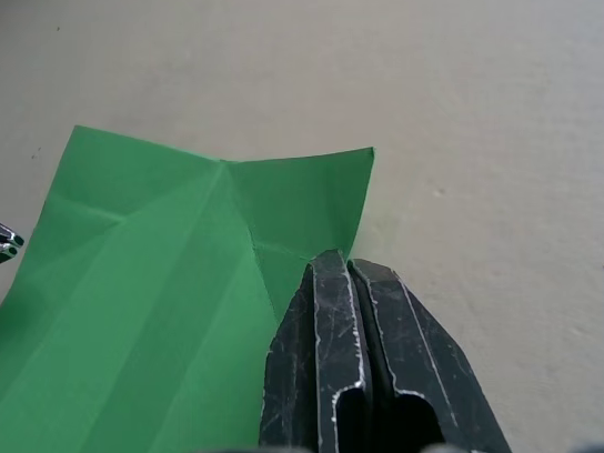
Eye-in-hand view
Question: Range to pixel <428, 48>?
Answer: 14.1 centimeters

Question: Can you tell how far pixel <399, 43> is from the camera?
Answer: 14.8 centimeters

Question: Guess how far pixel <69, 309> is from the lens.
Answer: 15.9 centimeters

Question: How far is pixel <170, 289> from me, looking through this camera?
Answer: 14.0 centimeters

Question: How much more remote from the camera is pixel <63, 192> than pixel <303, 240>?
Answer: 6.1 centimeters

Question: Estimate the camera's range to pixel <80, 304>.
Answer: 15.7 centimeters

